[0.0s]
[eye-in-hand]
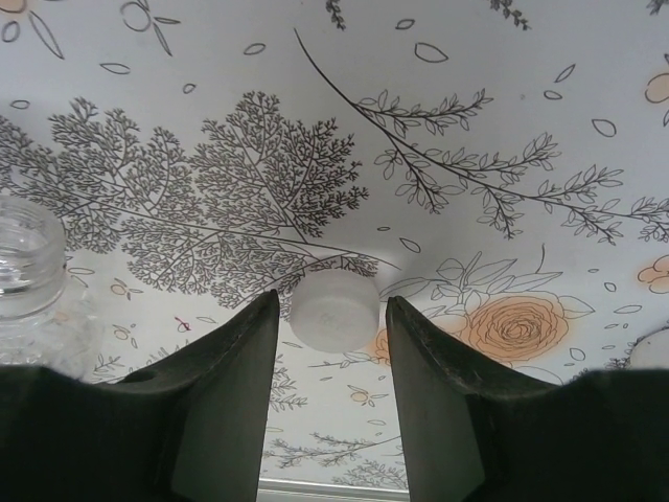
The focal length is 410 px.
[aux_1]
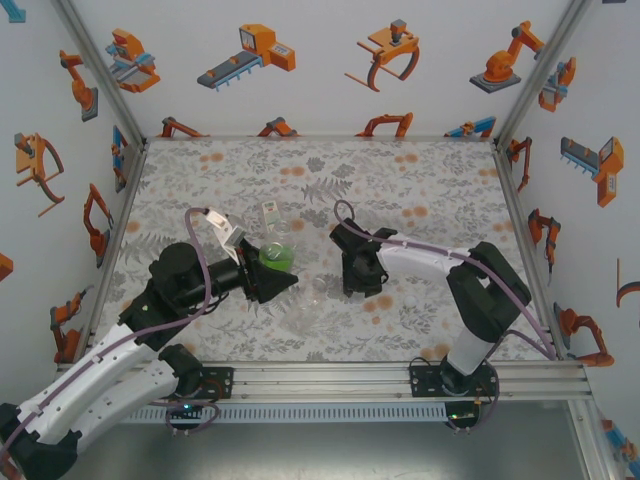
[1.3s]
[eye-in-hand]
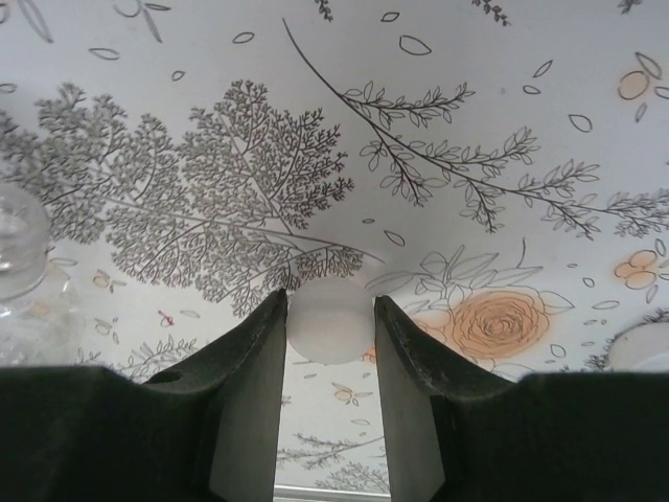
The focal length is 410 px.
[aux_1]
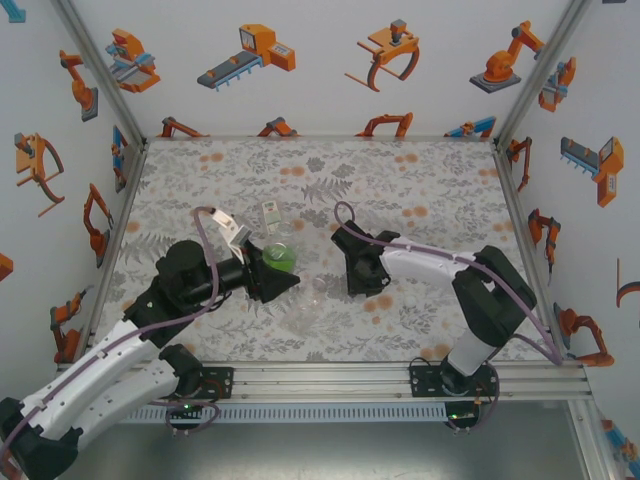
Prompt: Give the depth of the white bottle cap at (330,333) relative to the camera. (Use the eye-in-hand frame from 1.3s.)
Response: 0.14 m

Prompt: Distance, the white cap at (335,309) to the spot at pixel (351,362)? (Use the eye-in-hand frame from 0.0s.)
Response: 0.04 m

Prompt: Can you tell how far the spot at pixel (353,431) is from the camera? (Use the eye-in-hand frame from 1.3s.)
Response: 0.21 m

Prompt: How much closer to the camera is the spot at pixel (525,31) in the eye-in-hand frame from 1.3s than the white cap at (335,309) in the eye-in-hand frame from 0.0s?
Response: 0.04 m

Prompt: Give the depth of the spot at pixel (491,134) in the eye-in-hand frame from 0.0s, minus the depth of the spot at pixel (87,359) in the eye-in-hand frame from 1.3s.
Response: -0.07 m

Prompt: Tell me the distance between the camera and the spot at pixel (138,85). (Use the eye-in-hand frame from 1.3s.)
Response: 0.11 m

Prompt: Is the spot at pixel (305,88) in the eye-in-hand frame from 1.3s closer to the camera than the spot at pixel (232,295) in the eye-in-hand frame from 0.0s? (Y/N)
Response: Y

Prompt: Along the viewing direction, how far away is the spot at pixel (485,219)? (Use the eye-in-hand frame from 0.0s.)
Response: 0.13 m

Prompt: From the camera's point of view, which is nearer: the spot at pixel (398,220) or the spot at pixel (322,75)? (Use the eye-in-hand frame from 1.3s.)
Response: the spot at pixel (322,75)

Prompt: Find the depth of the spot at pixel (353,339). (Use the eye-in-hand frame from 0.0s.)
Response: 0.15 m

